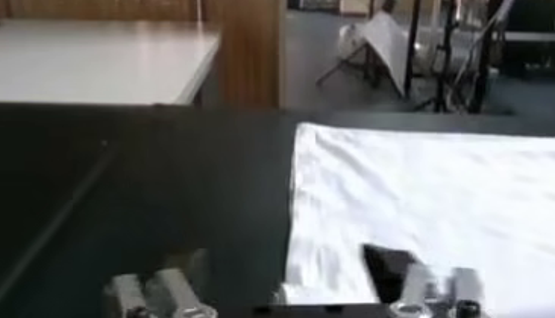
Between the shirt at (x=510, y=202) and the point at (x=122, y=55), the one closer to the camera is the shirt at (x=510, y=202).
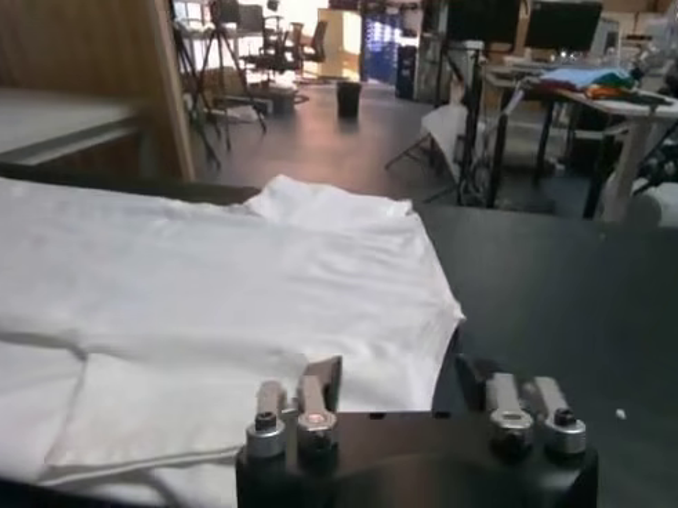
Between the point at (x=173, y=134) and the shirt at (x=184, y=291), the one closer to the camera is the shirt at (x=184, y=291).
